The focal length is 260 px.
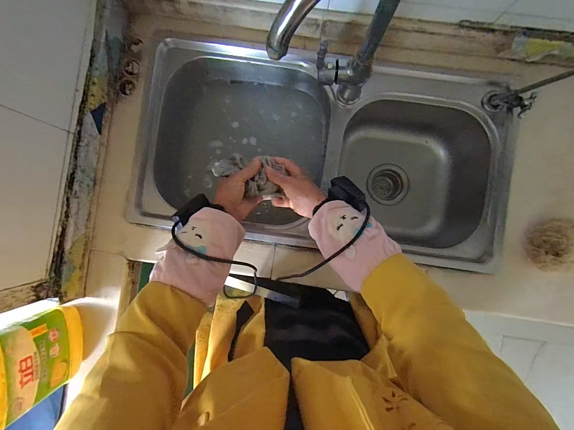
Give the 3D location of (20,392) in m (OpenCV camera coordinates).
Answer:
(-0.419, 0.279, 0.405)

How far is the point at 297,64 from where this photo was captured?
1.783ft

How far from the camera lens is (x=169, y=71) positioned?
0.562m

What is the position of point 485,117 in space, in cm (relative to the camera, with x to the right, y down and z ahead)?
(41.4, -20.4, 53.7)

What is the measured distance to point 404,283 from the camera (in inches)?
12.31

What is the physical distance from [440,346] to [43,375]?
2.012 ft

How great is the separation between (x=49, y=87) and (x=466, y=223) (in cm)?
84.8

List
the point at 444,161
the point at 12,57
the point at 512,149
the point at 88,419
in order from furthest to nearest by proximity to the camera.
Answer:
the point at 444,161, the point at 512,149, the point at 12,57, the point at 88,419

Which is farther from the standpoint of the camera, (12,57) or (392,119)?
(392,119)

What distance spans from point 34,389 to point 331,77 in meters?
0.723

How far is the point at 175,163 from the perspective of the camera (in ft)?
2.007

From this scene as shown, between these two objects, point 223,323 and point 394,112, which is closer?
point 223,323

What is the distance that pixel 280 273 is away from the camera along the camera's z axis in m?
0.541

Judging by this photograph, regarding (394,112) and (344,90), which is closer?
(344,90)

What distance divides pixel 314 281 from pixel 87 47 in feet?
2.033

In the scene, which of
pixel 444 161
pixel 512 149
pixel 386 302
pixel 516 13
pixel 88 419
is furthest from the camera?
pixel 444 161

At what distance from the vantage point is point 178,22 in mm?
529

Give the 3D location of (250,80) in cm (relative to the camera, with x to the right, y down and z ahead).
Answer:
(-8.7, -32.5, 62.4)

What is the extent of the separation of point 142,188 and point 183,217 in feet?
0.702

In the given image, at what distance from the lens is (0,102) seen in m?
0.380

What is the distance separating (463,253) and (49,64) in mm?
833

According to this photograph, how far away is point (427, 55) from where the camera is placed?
0.520 metres

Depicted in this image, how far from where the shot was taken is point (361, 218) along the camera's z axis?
14.97 inches
